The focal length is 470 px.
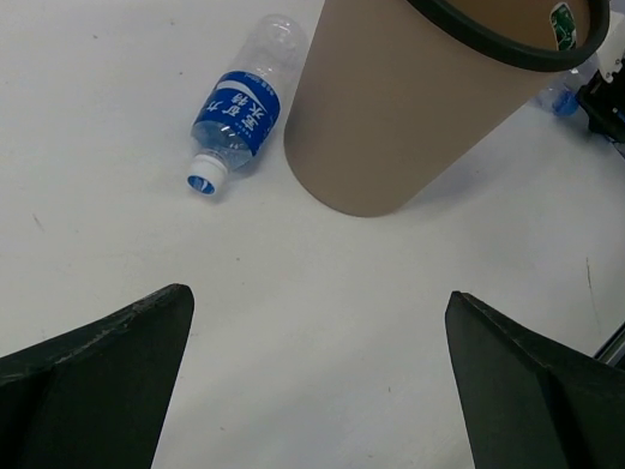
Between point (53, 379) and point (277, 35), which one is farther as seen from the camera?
point (277, 35)

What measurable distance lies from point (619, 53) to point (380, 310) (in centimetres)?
44.9

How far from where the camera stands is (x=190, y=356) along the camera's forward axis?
374mm

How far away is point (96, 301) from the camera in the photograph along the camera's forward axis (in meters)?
0.370

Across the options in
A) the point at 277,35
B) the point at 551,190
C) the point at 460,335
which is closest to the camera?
the point at 460,335

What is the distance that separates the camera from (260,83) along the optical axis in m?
0.443

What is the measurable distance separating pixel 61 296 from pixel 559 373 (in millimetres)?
369

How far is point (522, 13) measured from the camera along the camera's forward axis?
38.4cm

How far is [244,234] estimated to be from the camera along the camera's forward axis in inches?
17.09

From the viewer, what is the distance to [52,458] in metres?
0.080

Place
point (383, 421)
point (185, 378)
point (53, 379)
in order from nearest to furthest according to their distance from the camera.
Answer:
point (53, 379)
point (185, 378)
point (383, 421)

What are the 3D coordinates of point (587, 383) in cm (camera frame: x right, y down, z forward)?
(4.4, 2.4, 7.2)

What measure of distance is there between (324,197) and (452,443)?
257 mm

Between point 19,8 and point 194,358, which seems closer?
point 194,358

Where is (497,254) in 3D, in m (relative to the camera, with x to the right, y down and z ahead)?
(0.209, 0.023, 0.522)

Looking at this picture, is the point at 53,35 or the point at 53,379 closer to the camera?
the point at 53,379

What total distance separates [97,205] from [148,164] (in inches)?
2.32

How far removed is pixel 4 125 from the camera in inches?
16.08

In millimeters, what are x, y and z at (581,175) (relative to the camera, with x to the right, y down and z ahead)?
(372, -82, 632)

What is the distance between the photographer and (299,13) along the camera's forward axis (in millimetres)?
588

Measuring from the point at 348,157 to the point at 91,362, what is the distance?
1.085 ft

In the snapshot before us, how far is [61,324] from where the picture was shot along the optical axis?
14.01 inches

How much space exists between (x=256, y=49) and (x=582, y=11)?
29.7 centimetres
